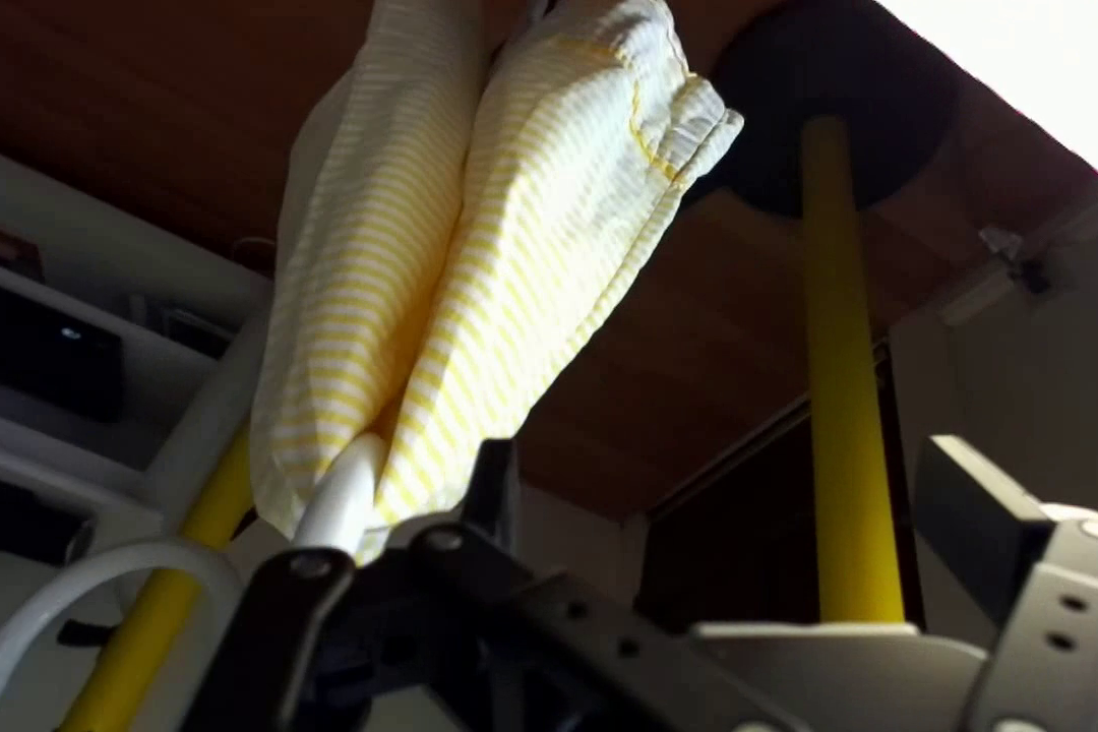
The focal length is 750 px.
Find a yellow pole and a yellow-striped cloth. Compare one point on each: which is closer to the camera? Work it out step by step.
Yellow pole: at (853, 504), depth ≈ 63.6 cm
Yellow-striped cloth: at (487, 211), depth ≈ 28.5 cm
Comparison: 28.5 < 63.6
Closer: yellow-striped cloth
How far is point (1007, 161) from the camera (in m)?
1.107
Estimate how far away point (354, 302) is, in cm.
26.6
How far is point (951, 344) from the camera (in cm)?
124.3
